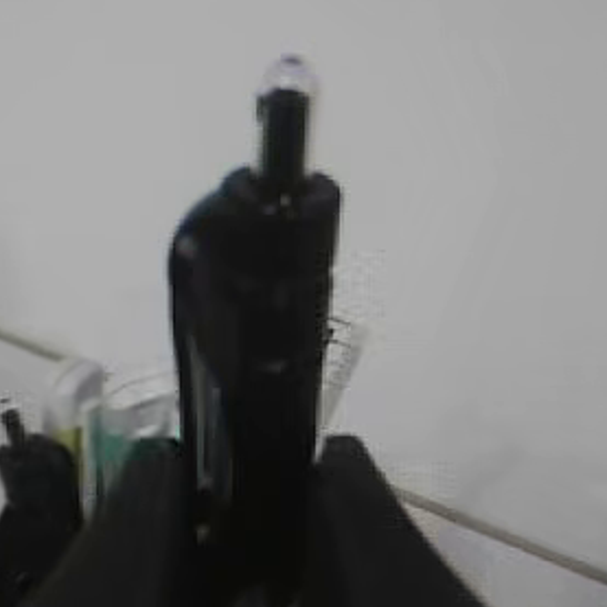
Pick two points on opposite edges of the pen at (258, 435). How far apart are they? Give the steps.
Real size ≈ 1.3 cm
Edge pixels: (183, 427), (314, 441)
Size in the image = √((314 − 183)² + (441 − 427)²) = 132 px
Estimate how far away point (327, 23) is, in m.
0.517
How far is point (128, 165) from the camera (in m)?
0.434
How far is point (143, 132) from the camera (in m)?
0.447
